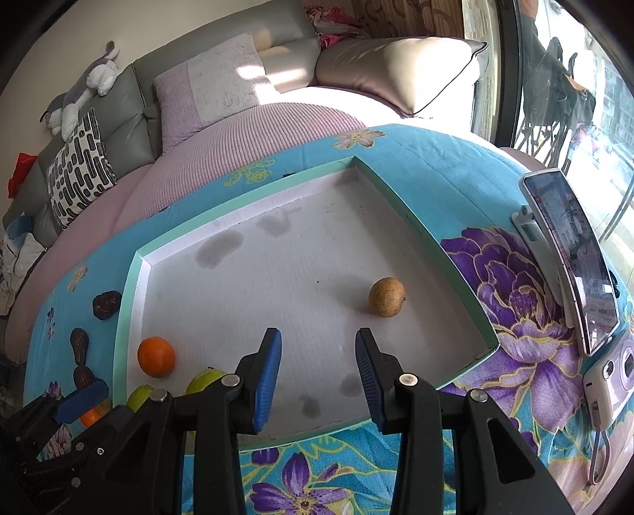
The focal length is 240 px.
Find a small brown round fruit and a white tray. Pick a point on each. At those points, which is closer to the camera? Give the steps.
Small brown round fruit: at (386, 297), depth ≈ 14.9 cm
White tray: at (291, 256), depth ≈ 21.7 cm
Depths: 14.9 < 21.7
Closer: small brown round fruit
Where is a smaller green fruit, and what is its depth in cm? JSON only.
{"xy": [139, 395], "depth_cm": 12.9}
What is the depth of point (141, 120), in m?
0.663
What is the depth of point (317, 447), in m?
0.125
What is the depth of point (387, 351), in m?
0.151
